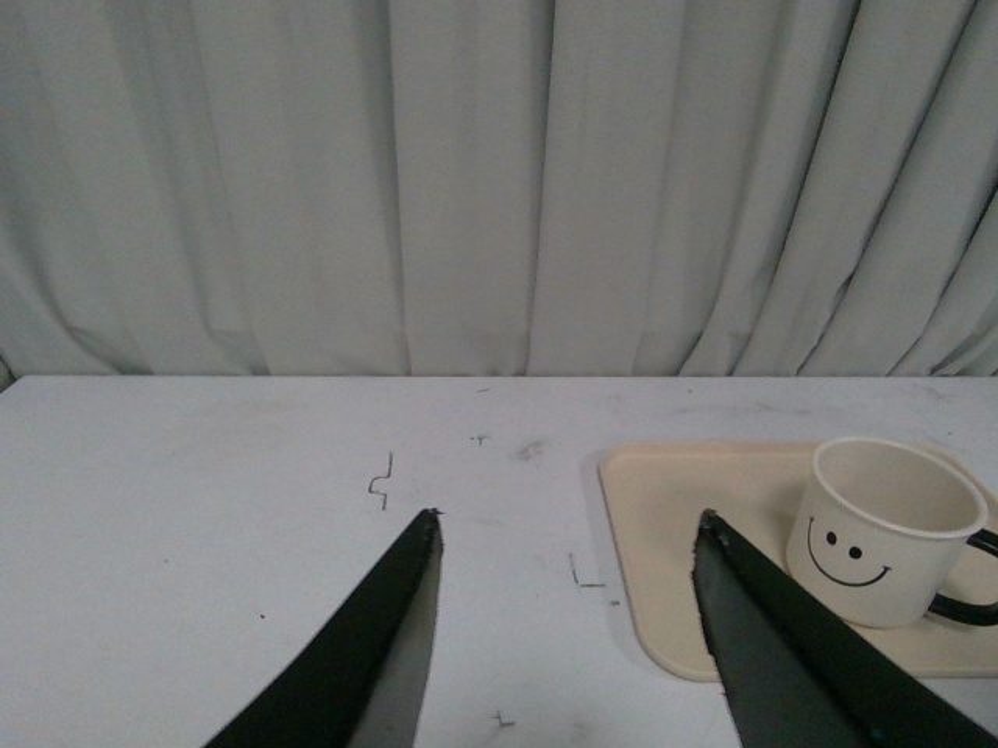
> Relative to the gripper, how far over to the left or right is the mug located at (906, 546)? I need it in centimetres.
21.4 centimetres right
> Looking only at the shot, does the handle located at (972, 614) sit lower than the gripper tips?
yes
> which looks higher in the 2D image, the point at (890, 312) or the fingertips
the point at (890, 312)
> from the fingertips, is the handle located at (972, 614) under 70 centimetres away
yes
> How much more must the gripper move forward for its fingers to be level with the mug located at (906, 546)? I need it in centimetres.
16.9 centimetres
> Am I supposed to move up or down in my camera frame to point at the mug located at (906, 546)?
down
